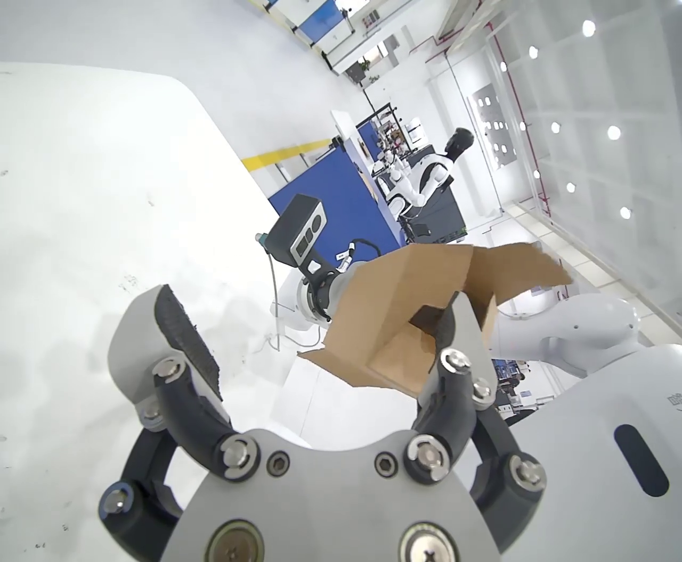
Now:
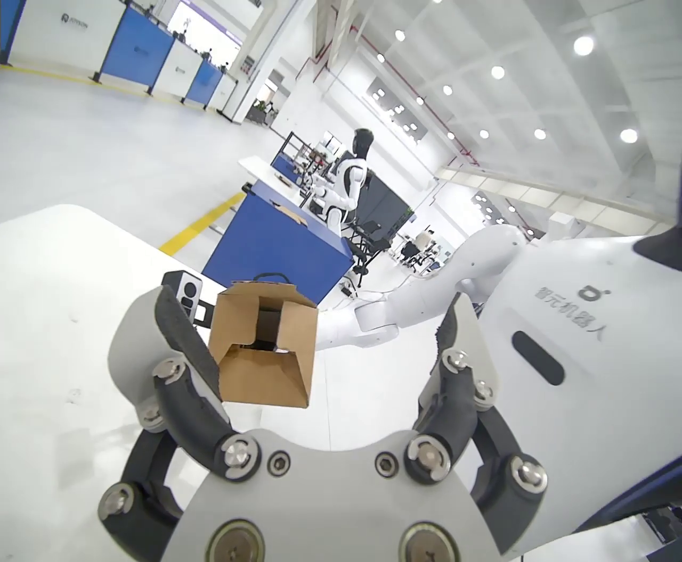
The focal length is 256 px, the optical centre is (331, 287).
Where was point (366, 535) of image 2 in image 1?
on the gripper
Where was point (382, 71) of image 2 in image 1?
[499, 80]
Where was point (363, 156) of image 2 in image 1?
[453, 158]
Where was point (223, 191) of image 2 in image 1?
[299, 135]
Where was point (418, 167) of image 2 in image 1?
[489, 191]
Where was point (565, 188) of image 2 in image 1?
[623, 276]
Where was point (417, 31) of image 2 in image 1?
[553, 55]
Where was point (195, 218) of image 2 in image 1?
[266, 150]
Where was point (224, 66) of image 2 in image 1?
[346, 11]
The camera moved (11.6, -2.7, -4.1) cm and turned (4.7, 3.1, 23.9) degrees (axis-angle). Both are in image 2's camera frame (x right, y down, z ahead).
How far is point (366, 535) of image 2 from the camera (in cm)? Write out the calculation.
Match in image 1: it moves with the camera, so can't triangulate
Estimated depth ≈ 4.6 cm
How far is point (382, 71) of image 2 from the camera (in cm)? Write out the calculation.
Match in image 1: (499, 80)
Lens distortion: too large to triangulate
Estimated depth ≈ 578.4 cm
